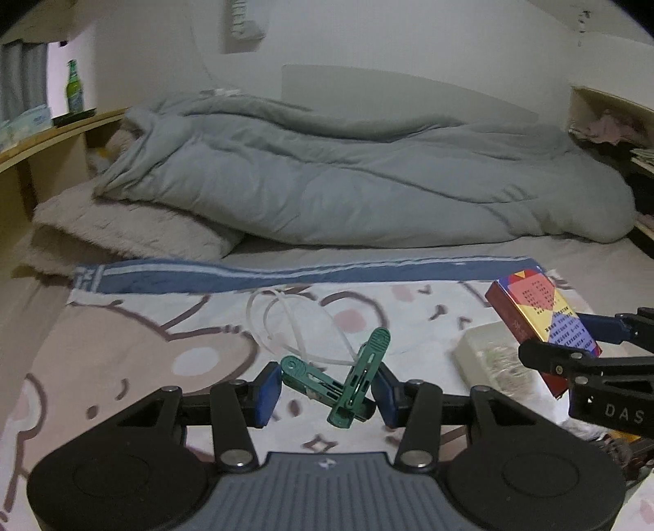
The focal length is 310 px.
From where the camera is, is point [554, 173] the more distant one compared to point [508, 412]?
yes

how far is it point [120, 222] to point [554, 173]
Answer in a sentence.
I'd say 1.253 meters.

Compute the depth of point [422, 236] in camera coordinates. Answer in a sentence.
I'd say 0.647 meters.

How far away does point [473, 69] sit from the point where this was shot? Answer in a sentence.
Its depth is about 0.884 meters.

From where this photo was taken, how far away is point [561, 225]? Tell me briefly.
Looks like 0.726 meters.

